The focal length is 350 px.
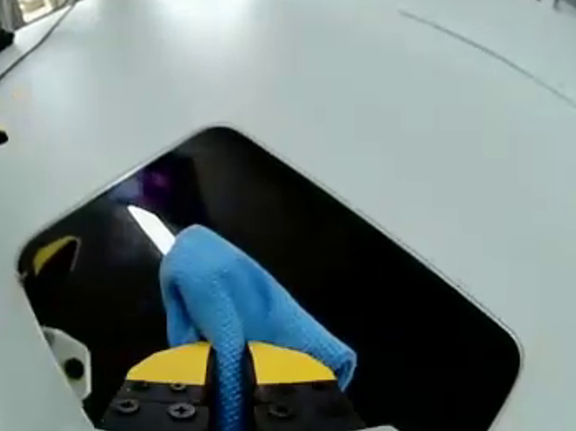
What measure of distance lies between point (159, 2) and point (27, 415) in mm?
494

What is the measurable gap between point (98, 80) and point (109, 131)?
0.295 feet

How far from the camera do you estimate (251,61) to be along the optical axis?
10.94 inches

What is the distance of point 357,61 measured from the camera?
28.4cm

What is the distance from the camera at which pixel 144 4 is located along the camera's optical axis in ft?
1.297

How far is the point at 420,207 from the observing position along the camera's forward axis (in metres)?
0.189

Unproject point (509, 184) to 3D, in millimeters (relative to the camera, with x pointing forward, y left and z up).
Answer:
(204, -154, 17)

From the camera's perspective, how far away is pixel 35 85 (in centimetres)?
26.8

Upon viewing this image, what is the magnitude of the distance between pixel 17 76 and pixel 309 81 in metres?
0.327

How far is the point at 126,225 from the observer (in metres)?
0.169

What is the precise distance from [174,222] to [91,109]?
0.146m

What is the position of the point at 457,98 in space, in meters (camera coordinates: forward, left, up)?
(0.260, -0.149, 0.094)

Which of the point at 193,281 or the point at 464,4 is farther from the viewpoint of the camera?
the point at 464,4

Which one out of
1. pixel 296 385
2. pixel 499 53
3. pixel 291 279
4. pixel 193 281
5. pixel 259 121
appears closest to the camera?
pixel 296 385

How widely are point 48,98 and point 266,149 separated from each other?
0.721 ft

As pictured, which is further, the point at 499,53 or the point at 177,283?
the point at 499,53

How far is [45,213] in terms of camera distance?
173 mm

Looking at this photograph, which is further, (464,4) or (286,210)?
(464,4)

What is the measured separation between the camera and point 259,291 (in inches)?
5.08

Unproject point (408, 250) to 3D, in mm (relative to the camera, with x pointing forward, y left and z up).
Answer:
(166, -60, -18)

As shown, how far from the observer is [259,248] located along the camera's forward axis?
0.165 meters

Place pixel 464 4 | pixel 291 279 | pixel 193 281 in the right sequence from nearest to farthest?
1. pixel 193 281
2. pixel 291 279
3. pixel 464 4
